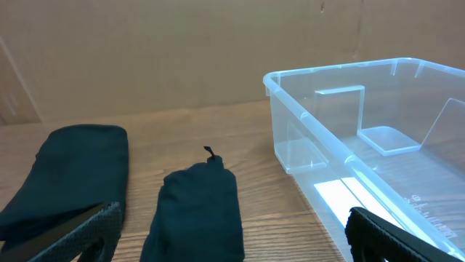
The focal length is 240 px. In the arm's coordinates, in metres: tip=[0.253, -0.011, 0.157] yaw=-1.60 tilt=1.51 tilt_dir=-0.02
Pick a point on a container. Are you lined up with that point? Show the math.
Container: at (368, 116)
Going straight down, the gripper lands: below the picture
Offset right in the picture ≈ 0.247 m
Offset up in the picture ≈ 0.334 m
Picture right, in the arm's axes = (cos(yaw), sin(yaw)) = (cos(-1.60), sin(-1.60)) = (-0.029, -1.000)
Picture up, in the arm's axes = (-sin(yaw), cos(yaw)) = (1.000, -0.029)
Move = offset right × picture right + offset up × picture up = 0.247 × (-0.029, -1.000) + 0.334 × (1.000, -0.029) = (0.327, -0.257) m
Target = tip + move = (0.253, -0.011) + (0.327, -0.257) = (0.580, -0.268) m
Distance to move = √(0.327² + (-0.257)²) = 0.416 m
Lined up (within 0.02 m)? 0.416 ≥ 0.02, so no
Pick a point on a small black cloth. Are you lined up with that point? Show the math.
Small black cloth: at (196, 228)
Going straight down, the gripper lands: below the picture
Offset right in the picture ≈ -0.045 m
Offset up in the picture ≈ 0.099 m
Picture right, in the arm's axes = (cos(yaw), sin(yaw)) = (cos(-1.60), sin(-1.60)) = (-0.029, -1.000)
Picture up, in the arm's axes = (-sin(yaw), cos(yaw)) = (1.000, -0.029)
Move = offset right × picture right + offset up × picture up = -0.045 × (-0.029, -1.000) + 0.099 × (1.000, -0.029) = (0.100, 0.042) m
Target = tip + move = (0.253, -0.011) + (0.100, 0.042) = (0.353, 0.031) m
Distance to move = √(0.100² + 0.042²) = 0.108 m
Lined up (within 0.02 m)? 0.108 ≥ 0.02, so no
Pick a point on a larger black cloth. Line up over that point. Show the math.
Larger black cloth: at (76, 180)
Going straight down, the gripper lands: below the picture
Offset right in the picture ≈ -0.215 m
Offset up in the picture ≈ 0.172 m
Picture right, in the arm's axes = (cos(yaw), sin(yaw)) = (cos(-1.60), sin(-1.60)) = (-0.029, -1.000)
Picture up, in the arm's axes = (-sin(yaw), cos(yaw)) = (1.000, -0.029)
Move = offset right × picture right + offset up × picture up = -0.215 × (-0.029, -1.000) + 0.172 × (1.000, -0.029) = (0.178, 0.210) m
Target = tip + move = (0.253, -0.011) + (0.178, 0.210) = (0.431, 0.199) m
Distance to move = √(0.178² + 0.210²) = 0.275 m
Lined up already (within 0.02 m)? 0.275 ≥ 0.02, so no
